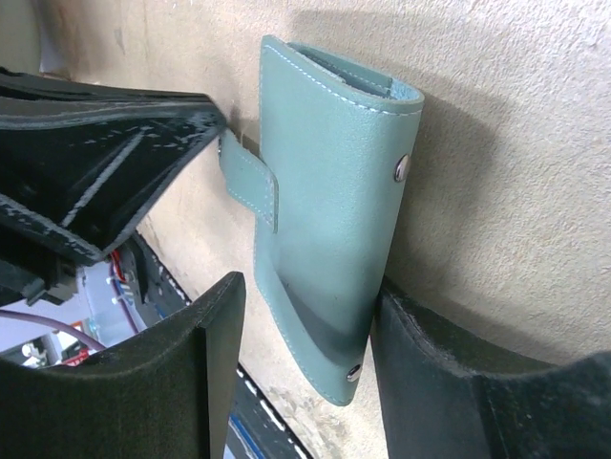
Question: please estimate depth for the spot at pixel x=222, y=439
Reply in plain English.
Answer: Seen from the camera, the spot at pixel x=222, y=439 lies at a depth of 11.1 centimetres.

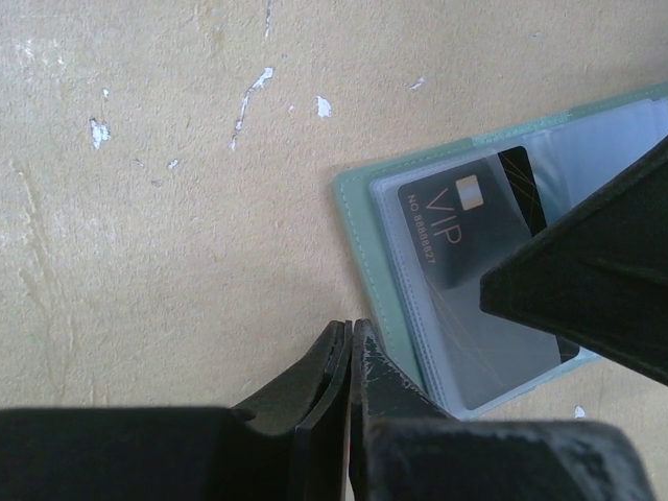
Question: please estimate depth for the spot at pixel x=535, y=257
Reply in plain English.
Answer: Seen from the camera, the spot at pixel x=535, y=257 lies at a depth of 11.9 centimetres.

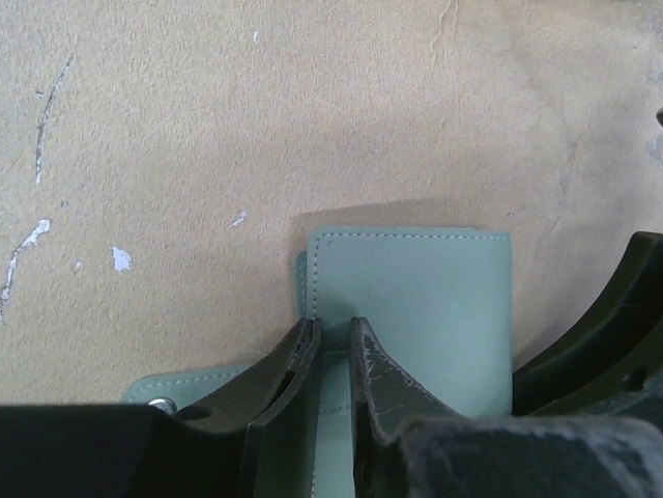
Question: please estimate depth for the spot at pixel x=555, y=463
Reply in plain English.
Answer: Seen from the camera, the spot at pixel x=555, y=463 lies at a depth of 2.9 centimetres.

